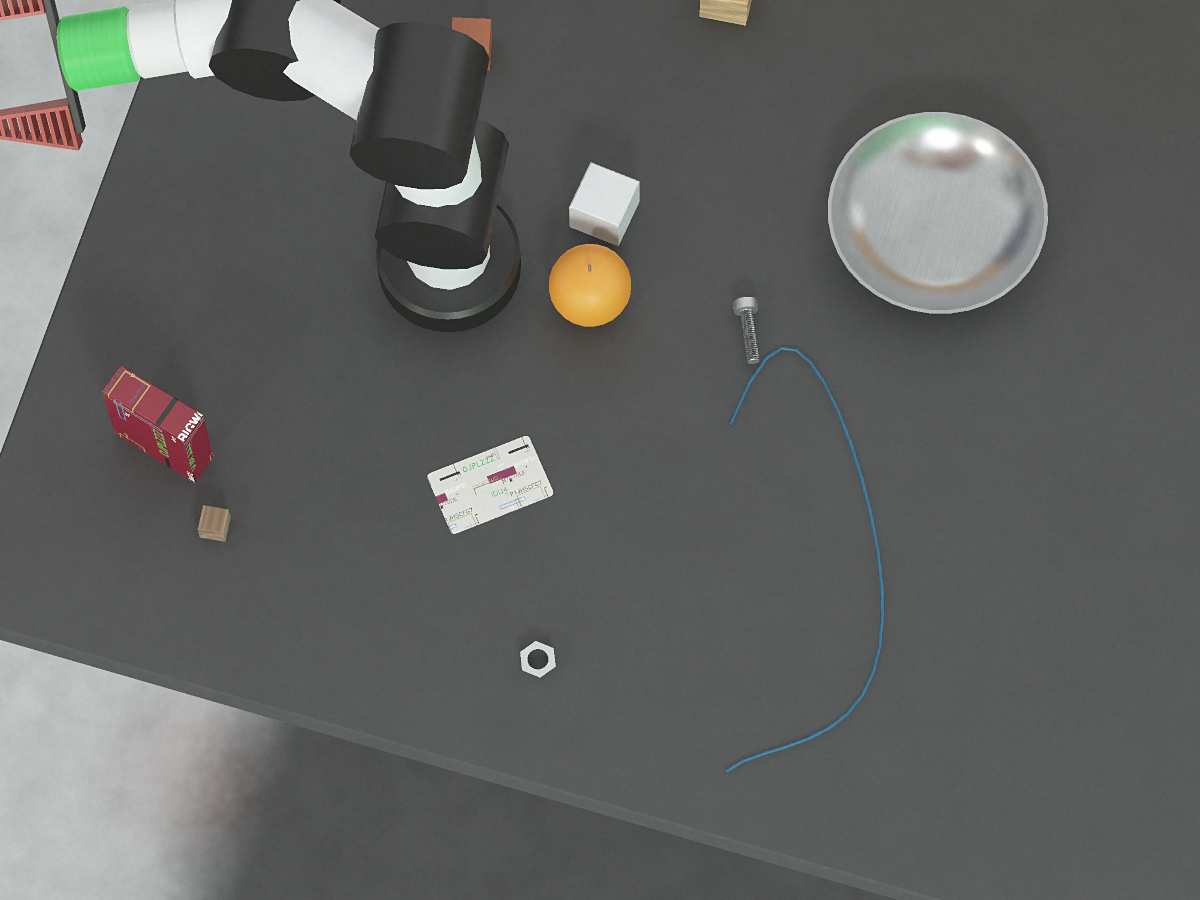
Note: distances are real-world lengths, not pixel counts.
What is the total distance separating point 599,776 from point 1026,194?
22.92 inches

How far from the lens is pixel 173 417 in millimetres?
3287

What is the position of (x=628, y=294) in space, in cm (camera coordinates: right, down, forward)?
(2.2, -12.2, 338.4)

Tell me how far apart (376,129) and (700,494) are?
0.439m

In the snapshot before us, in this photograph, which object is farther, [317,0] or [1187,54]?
[1187,54]

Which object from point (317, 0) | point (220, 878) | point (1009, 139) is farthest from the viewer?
point (220, 878)

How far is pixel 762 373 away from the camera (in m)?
3.397

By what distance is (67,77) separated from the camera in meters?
3.222

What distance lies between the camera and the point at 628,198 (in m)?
3.405

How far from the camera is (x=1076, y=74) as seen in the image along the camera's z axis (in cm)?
348.7

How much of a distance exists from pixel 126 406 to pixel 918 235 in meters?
0.645

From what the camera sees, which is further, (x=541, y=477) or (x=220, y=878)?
(x=220, y=878)

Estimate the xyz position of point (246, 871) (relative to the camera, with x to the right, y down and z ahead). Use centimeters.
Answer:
(-32.7, 39.0, 399.5)

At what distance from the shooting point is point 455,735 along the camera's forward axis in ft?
10.808

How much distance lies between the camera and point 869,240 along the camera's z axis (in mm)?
3429

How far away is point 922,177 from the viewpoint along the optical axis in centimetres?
345.1

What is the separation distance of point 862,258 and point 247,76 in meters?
0.526
